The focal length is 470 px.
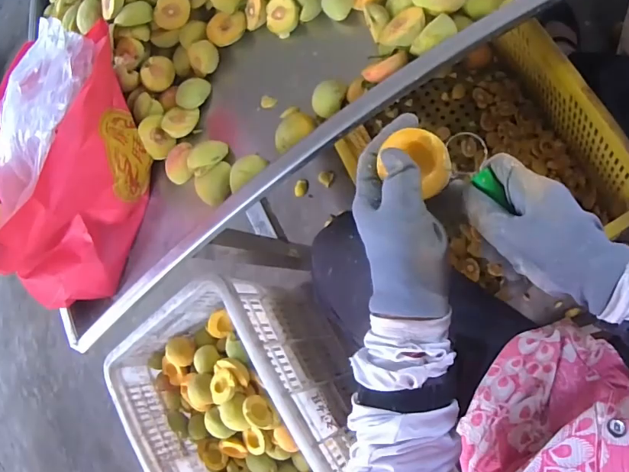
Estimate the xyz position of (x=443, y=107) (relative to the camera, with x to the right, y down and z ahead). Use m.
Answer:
(0.248, -0.257, 0.887)

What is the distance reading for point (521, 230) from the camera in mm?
303

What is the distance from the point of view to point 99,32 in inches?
21.87

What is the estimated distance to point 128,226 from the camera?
65.4 centimetres

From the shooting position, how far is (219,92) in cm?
65.3

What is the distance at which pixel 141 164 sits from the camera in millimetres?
606

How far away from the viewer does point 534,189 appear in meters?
0.300

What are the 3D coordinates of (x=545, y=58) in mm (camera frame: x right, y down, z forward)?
(319, -263, 585)

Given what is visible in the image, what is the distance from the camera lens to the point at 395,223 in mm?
322

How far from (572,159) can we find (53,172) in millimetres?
811

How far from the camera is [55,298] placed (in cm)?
63.4

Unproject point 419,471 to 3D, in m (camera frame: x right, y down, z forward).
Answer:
(0.069, 0.174, 0.311)

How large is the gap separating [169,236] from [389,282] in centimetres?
41.3

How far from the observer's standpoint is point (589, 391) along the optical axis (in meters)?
0.346
